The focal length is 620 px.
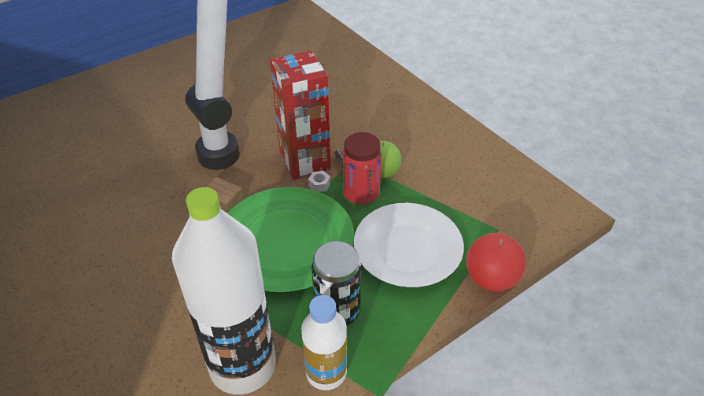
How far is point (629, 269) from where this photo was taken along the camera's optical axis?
201.0 centimetres

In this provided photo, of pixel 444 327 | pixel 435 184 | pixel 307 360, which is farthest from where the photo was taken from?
pixel 435 184

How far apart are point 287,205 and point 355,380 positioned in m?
0.324

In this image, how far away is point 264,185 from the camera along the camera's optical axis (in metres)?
1.050

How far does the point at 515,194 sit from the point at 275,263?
16.31 inches

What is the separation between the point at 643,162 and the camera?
2368 millimetres

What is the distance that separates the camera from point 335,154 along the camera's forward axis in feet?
3.571

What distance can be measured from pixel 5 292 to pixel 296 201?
446 millimetres

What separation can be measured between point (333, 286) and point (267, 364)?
0.127 meters

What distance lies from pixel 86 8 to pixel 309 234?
66.7 cm

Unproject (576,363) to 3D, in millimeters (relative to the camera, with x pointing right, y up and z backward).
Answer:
(643, -472, -1775)

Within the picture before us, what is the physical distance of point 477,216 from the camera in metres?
1.002

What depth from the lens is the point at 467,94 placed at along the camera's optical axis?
2.671 m

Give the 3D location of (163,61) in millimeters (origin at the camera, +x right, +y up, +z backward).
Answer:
(-399, 289, -1311)

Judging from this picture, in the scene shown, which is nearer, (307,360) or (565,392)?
(307,360)

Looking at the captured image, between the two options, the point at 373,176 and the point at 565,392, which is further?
the point at 565,392

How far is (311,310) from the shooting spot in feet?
2.294

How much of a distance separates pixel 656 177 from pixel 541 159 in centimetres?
41.8

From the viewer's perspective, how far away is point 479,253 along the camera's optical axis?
33.94 inches

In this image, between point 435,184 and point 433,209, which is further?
point 435,184

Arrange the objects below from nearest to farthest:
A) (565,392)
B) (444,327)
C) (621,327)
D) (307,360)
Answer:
(307,360)
(444,327)
(565,392)
(621,327)

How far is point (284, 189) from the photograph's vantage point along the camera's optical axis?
102.3 cm

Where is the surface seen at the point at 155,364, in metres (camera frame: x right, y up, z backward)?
(-0.259, -0.218, -0.816)
